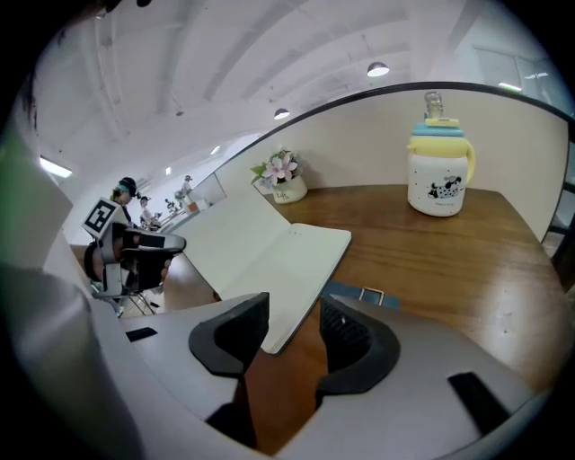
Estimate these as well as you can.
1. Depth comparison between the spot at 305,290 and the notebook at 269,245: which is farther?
the notebook at 269,245
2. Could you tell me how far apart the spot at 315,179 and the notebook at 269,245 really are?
around 343 millimetres
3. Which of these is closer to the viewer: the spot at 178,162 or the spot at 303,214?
the spot at 303,214
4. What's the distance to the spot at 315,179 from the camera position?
around 495 millimetres
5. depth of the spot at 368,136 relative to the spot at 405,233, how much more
around 117 millimetres
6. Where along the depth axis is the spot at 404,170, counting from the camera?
around 296 millimetres
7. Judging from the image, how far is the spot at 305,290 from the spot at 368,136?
around 410 millimetres
